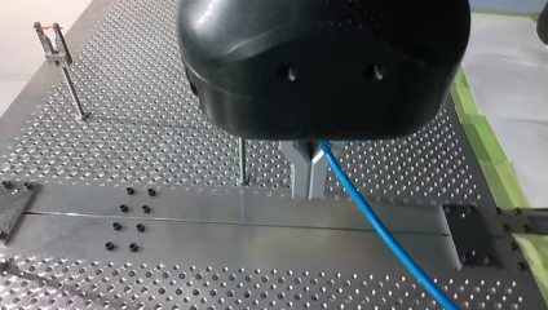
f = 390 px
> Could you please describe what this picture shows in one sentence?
A black rounded device with grey gripper fingers and a blue cable hangs over a perforated metal table that has upright metal rods and black bolts on it.
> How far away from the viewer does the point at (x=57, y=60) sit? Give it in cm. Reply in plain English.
Relative to the camera, the point at (x=57, y=60) sits at a depth of 56.7 centimetres.
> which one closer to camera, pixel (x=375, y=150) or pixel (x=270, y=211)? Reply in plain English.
Between pixel (x=375, y=150) and pixel (x=270, y=211), the one more in the foreground is pixel (x=270, y=211).
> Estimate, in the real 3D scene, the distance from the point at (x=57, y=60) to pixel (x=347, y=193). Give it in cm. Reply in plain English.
The actual distance between the point at (x=57, y=60) and pixel (x=347, y=193) is close to 46.1 centimetres.
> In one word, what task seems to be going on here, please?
Gripping
